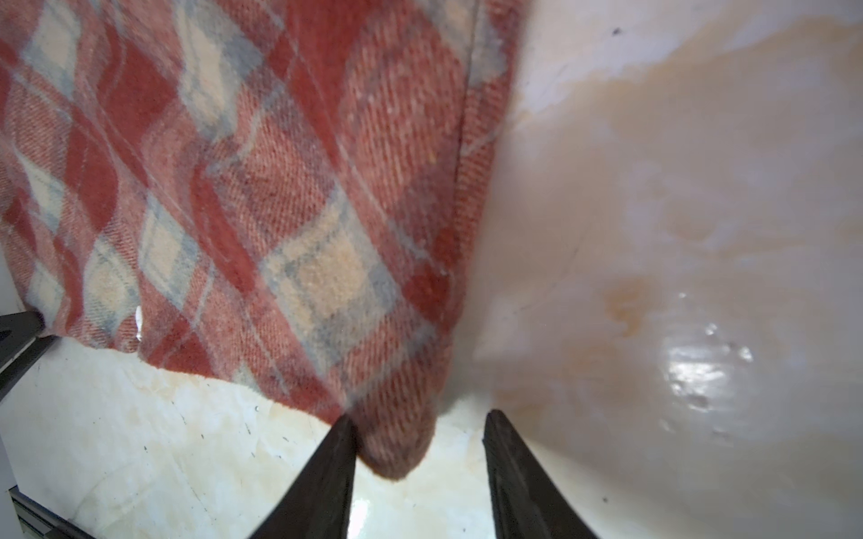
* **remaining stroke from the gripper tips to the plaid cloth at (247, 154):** 5 cm.
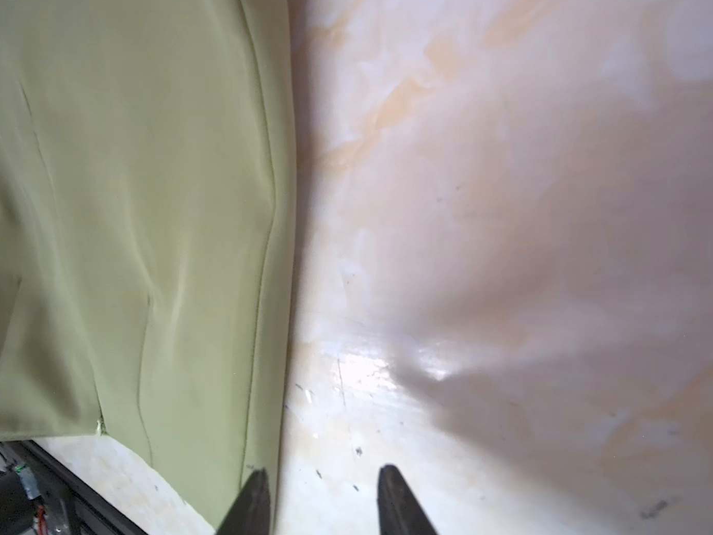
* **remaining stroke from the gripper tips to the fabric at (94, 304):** 12 cm.
